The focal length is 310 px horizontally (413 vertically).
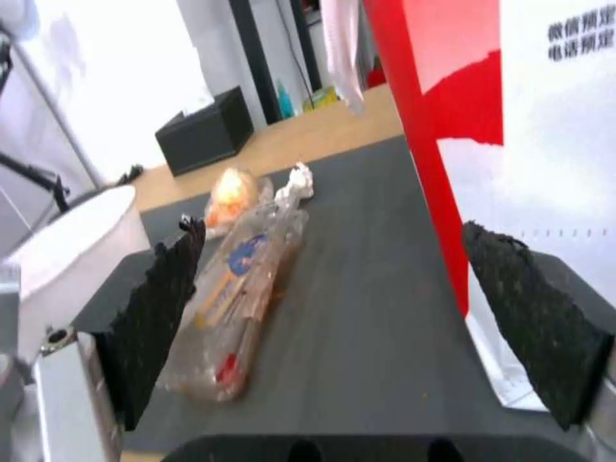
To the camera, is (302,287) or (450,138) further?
(302,287)

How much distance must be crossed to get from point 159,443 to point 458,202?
0.289m

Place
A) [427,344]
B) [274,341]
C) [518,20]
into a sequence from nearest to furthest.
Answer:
1. [518,20]
2. [427,344]
3. [274,341]

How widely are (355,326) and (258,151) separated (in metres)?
0.461

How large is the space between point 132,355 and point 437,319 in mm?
243

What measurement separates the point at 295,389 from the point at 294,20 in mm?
1324

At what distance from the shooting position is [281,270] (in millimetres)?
381

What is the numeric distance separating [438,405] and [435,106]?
0.157m

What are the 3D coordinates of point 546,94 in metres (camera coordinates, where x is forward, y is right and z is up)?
(0.134, 0.102, 0.044)

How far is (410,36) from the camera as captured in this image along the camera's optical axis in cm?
16.3

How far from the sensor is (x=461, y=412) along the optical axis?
213mm

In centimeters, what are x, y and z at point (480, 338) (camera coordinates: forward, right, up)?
(19.8, 10.9, -5.2)

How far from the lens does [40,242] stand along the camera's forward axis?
0.511 m

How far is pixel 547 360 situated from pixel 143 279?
11.5 cm

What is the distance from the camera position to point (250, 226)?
0.406 m

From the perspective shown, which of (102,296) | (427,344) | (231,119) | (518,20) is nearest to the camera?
(102,296)

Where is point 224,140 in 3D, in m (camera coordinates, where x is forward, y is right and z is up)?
(0.753, -0.205, 0.164)

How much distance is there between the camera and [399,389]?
24.1cm

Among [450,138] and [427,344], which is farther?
[427,344]

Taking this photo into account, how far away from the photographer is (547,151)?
0.463 ft

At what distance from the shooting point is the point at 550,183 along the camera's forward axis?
0.476ft

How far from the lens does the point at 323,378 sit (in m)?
0.268

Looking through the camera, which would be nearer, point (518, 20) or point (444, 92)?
point (518, 20)
